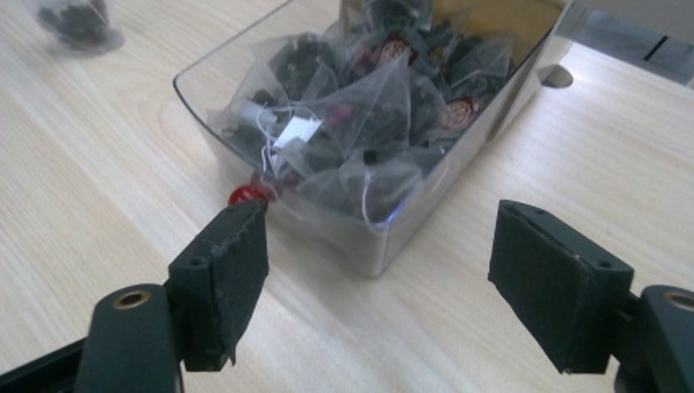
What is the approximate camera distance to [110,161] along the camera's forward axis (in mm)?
208

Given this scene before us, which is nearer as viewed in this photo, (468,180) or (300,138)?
(300,138)

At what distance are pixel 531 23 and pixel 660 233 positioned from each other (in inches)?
5.90

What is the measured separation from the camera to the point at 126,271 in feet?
0.550

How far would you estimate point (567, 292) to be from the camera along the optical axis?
0.069m

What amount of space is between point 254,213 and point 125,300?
0.033 metres

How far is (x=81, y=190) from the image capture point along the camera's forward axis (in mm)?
193

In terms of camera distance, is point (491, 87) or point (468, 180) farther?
point (468, 180)

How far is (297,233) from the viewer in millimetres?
173

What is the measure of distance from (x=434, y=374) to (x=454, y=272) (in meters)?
0.051

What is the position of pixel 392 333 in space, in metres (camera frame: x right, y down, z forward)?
(0.021, 0.062, 0.162)

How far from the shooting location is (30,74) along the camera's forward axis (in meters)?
0.251

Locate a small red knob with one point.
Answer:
[246,195]

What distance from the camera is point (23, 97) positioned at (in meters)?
0.236

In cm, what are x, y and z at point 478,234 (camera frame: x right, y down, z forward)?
(7.4, 2.2, 19.9)

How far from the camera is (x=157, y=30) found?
298mm

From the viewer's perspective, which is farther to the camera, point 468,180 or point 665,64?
point 665,64

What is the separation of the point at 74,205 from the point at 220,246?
0.166 m
